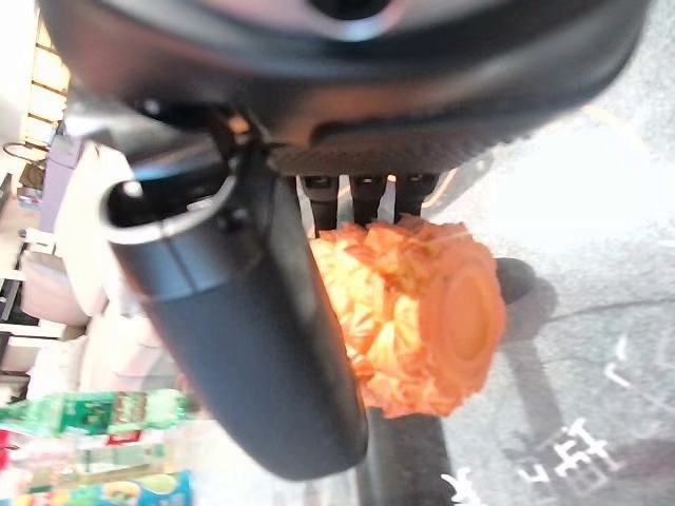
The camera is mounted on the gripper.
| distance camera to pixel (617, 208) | 159 millimeters |
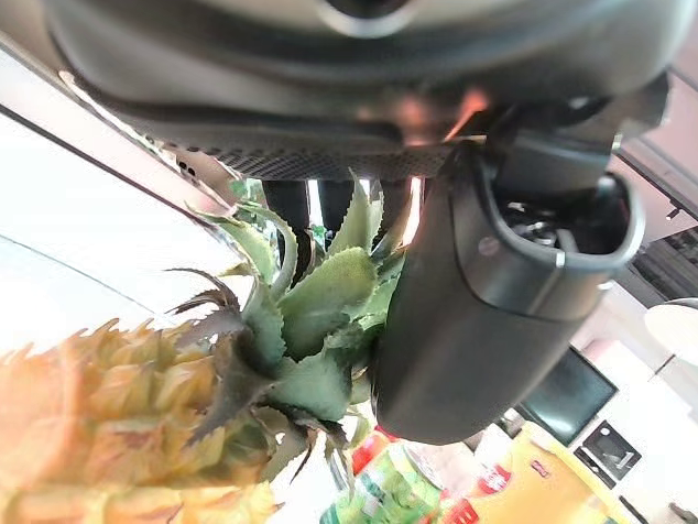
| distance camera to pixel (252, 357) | 87 millimeters |
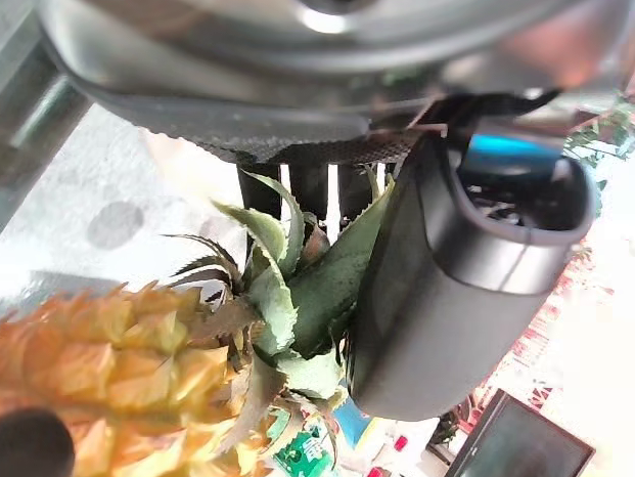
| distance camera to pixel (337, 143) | 68 millimeters |
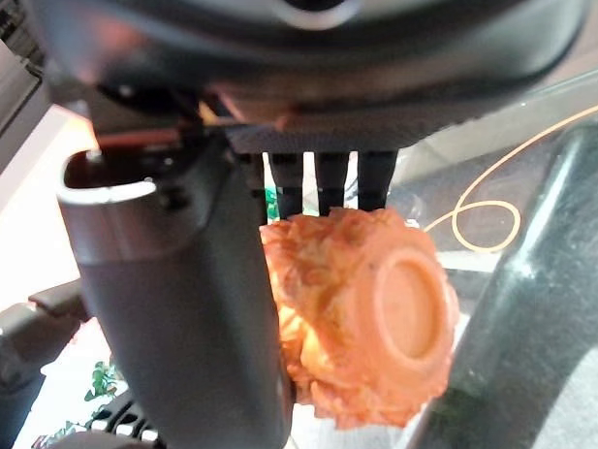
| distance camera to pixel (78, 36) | 44 millimeters |
